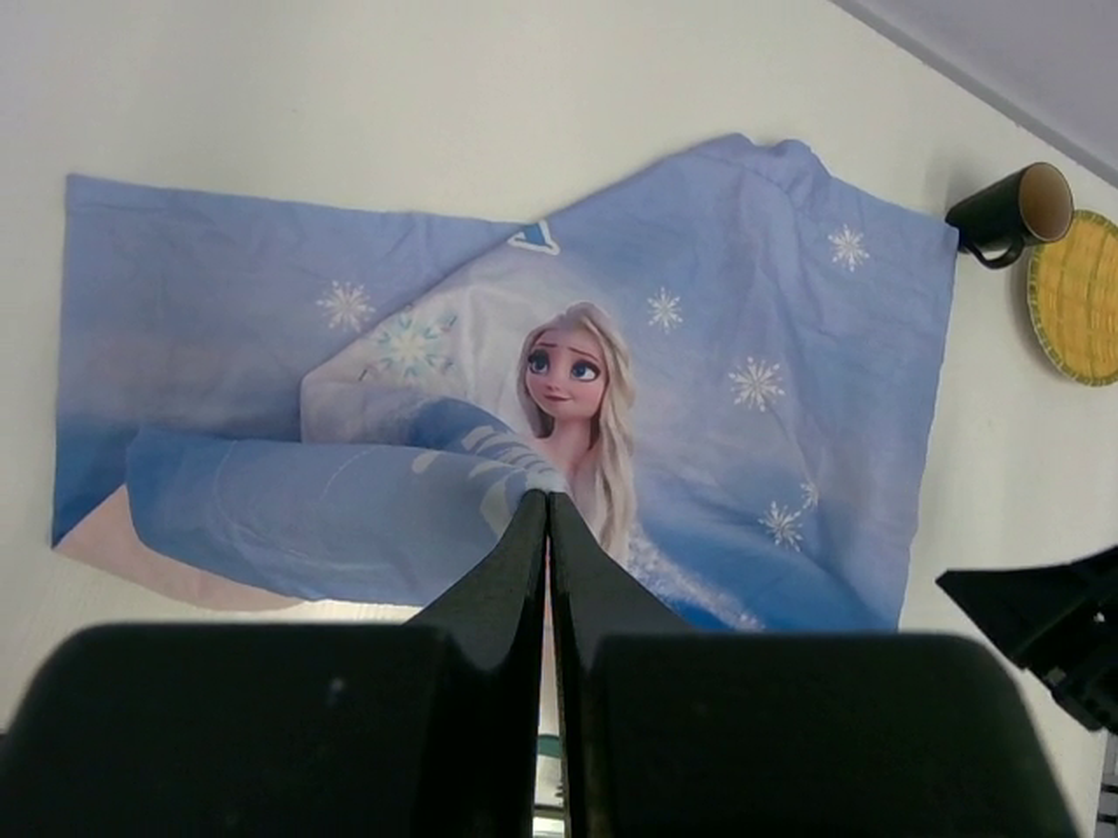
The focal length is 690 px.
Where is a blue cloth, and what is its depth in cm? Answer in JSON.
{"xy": [289, 374], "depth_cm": 42.4}
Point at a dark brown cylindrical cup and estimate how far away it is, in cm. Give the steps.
Position in the image: (1026, 208)
Edges: (997, 183), (1029, 245)
Apparent size = sqrt((1029 - 997)^2 + (245 - 183)^2) = 70 px
Physical size: about 6.0 cm
Distance from the camera = focal length * physical size / apparent size = 690 * 6.0 / 70 = 59.1 cm
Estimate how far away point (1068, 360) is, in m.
0.677
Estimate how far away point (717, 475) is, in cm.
50.5
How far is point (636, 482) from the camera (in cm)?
48.6
